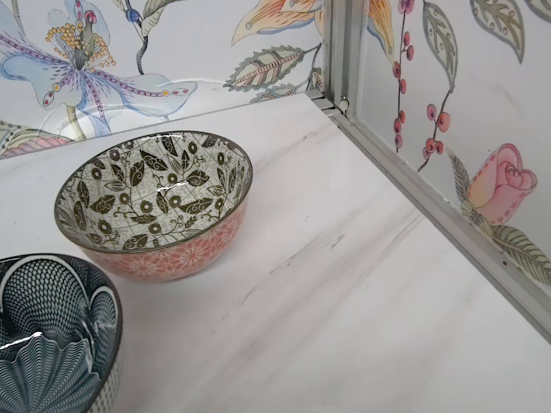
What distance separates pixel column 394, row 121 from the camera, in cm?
around 44.1 cm

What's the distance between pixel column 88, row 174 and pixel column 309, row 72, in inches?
around 12.9 in

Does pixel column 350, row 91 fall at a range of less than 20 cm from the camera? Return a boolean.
false

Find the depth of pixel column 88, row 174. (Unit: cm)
around 26.3 cm

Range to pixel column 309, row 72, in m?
around 0.508 m

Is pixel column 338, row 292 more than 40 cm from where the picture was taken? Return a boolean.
false

